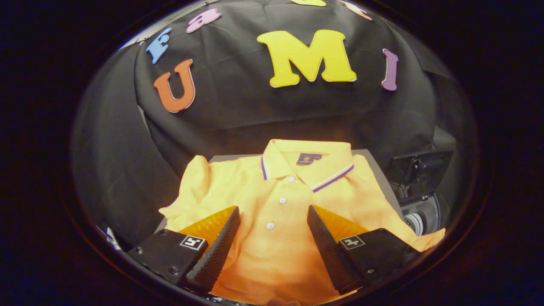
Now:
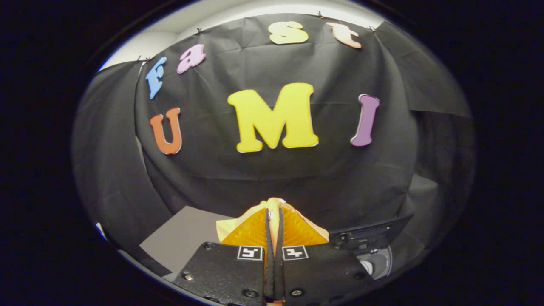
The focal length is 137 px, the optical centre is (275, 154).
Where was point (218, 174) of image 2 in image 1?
[244, 121]
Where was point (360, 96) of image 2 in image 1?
[383, 49]
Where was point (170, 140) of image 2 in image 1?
[180, 95]
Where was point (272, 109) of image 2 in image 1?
[308, 46]
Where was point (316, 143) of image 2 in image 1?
[354, 78]
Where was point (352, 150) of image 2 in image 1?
[382, 94]
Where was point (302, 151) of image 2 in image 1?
[340, 87]
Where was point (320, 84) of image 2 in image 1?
[349, 35]
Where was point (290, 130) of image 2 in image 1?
[328, 65]
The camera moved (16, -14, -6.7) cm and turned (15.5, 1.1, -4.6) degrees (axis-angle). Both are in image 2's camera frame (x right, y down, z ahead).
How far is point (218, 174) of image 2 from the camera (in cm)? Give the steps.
In image 1: (244, 121)
Lens distortion: too large to triangulate
Estimated depth ≈ 67.0 cm
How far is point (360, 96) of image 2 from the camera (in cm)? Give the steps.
In image 1: (383, 49)
Lens distortion: too large to triangulate
Estimated depth ≈ 46.5 cm
